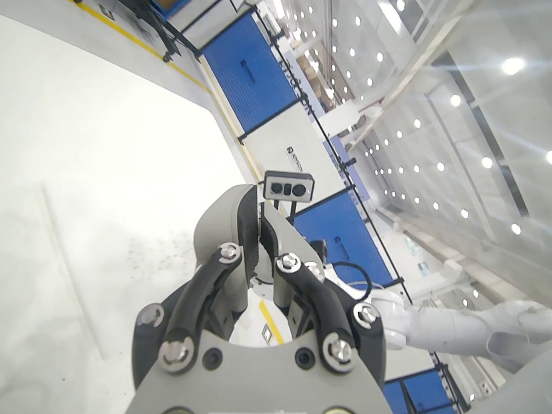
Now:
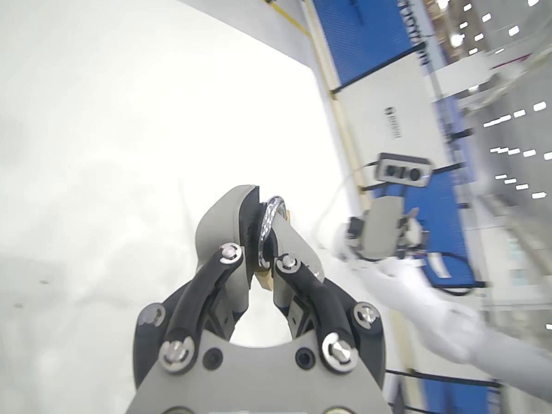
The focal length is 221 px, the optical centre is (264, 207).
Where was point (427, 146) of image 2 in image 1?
[325, 175]
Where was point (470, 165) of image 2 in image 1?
[363, 186]
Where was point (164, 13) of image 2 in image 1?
[32, 44]
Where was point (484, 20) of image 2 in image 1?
[347, 76]
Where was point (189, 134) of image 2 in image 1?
[62, 162]
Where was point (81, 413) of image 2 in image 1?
out of view
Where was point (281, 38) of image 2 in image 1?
[184, 93]
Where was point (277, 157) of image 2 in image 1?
[182, 187]
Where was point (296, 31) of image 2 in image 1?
[197, 88]
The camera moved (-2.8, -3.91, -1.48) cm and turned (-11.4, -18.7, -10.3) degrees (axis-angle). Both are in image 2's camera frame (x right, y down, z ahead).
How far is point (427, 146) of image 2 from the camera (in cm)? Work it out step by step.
Same point in image 1: (325, 175)
Lens distortion: small
Without the rotation = (325, 175) rotated by (11.4, 18.7, 10.3) degrees = (430, 140)
Disparity in y = 140 - 146 = -6 px, too small to triangulate
Depth ≈ 271.0 cm
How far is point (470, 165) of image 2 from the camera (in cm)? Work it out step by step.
Same point in image 1: (363, 186)
Lens distortion: too large to triangulate
Depth ≈ 271.2 cm
